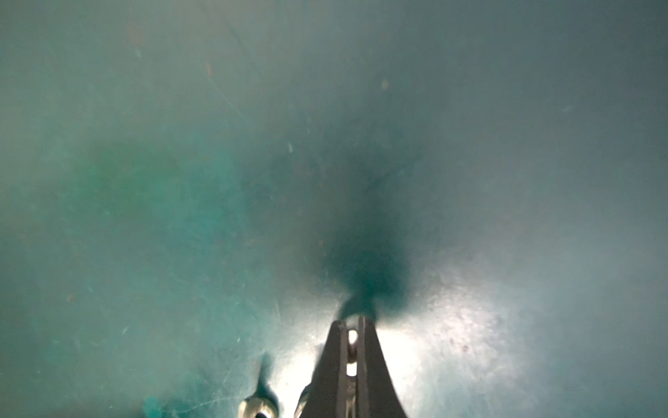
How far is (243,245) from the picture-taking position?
0.390 feet

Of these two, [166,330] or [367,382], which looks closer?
[367,382]

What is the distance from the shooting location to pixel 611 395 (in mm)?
104

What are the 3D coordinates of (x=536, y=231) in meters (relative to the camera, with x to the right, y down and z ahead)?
(0.090, 0.010, 0.104)

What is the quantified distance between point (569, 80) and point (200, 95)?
0.557 ft

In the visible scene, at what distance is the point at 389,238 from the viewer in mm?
111

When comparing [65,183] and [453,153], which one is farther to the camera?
[65,183]

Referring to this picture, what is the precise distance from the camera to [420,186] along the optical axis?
108 millimetres

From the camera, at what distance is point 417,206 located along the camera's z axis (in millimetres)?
109

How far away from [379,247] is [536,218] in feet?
0.231

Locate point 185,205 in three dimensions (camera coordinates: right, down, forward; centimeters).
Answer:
(-7.7, -0.1, 12.2)

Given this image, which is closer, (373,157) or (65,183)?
(373,157)

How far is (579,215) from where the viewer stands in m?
0.103

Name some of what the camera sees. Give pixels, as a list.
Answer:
- wing nut (352, 336)

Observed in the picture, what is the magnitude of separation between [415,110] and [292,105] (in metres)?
0.058

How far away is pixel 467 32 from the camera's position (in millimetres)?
104

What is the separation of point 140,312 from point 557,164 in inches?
8.54

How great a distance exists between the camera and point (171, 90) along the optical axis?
0.395ft
